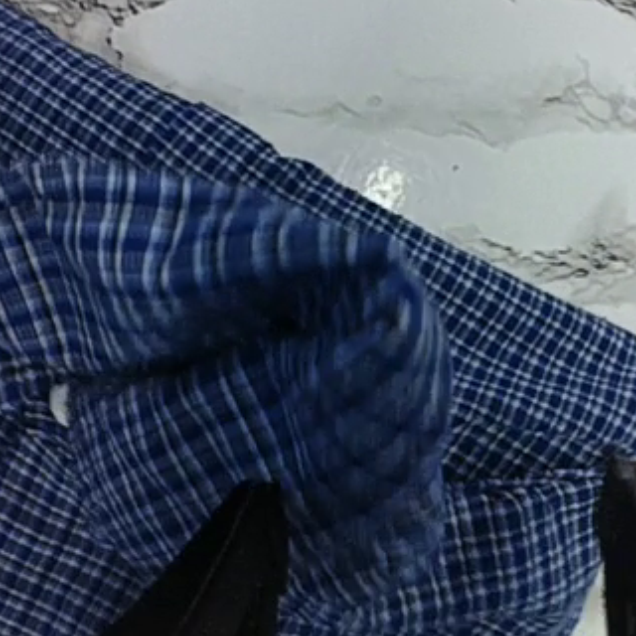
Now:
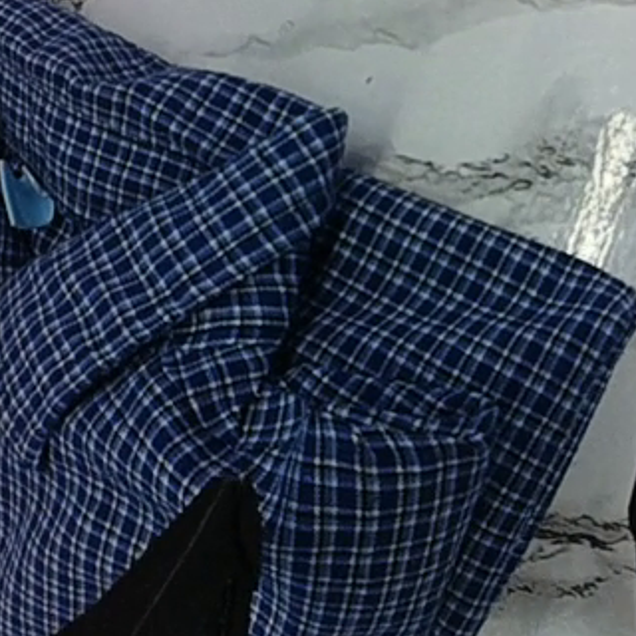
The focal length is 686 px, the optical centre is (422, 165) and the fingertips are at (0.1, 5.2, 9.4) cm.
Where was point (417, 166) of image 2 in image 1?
[499, 249]
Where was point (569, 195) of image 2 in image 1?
[614, 284]
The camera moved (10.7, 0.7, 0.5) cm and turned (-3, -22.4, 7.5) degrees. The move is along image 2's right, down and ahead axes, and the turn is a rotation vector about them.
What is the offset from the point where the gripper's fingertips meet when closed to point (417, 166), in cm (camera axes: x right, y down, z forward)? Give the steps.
Same point in image 1: (499, 249)
Lens distortion: small
With the camera's turn undone = (499, 249) rotated by (3, 22.4, -7.5) degrees = (807, 190)
Shift in x = 807 − 417 = 390 px
Pixels from centre = 807 − 422 = 385 px
Depth = (focal length × move right − pixels from centre × move ahead) / shift = (686 × 10.7 − 385 × 0.5) / 390 = (7340.2 − 192.5) / 390 = 7147.7 / 390 = 18.3 cm
Right of the camera = (x − centre x) × depth / focal length = (417 − 422) × 18.3 / 686 = -0.1 cm
Down from the camera = (y − centre y) × depth / focal length = (166 − 165) × 18.3 / 686 = 0.0 cm
From the fingertips = (right, down, depth) − fingertips = (-0.1, 0.0, 18.3) − (0.1, 5.2, 9.4) = (-0.2, -5.2, 8.9) cm
If I closed now, would that point be between the fingertips? no
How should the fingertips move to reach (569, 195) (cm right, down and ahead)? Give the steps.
Same point in image 1: (614, 284)
Lens distortion: small
With the camera's turn undone = (614, 284) rotated by (3, 22.4, -7.5) degrees = (971, 218)
Shift in x = 971 − 569 = 402 px
Pixels from centre = 971 − 422 = 549 px
Depth = (focal length × move right − pixels from centre × move ahead) / shift = (686 × 10.7 − 549 × 0.5) / 402 = (7340.2 − 274.5) / 402 = 7065.7 / 402 = 17.6 cm
Right of the camera = (x − centre x) × depth / focal length = (569 − 422) × 17.6 / 686 = 3.8 cm
Down from the camera = (y − centre y) × depth / focal length = (195 − 165) × 17.6 / 686 = 0.8 cm
From the fingertips = (right, down, depth) − fingertips = (3.8, 0.8, 17.6) − (0.1, 5.2, 9.4) = (3.7, -4.4, 8.2) cm
If I closed now, would that point be between the fingertips? no
